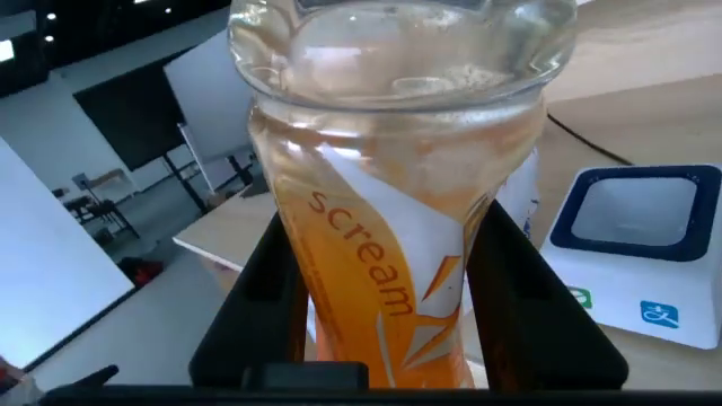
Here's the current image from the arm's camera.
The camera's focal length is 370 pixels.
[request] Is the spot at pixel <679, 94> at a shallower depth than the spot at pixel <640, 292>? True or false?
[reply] false
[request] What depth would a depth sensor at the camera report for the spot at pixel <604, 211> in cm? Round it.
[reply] 24 cm or so.
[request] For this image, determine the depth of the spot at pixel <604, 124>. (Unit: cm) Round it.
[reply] I'd say 49 cm.
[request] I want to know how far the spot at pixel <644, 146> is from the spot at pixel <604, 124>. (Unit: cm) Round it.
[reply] Roughly 9 cm in a straight line.
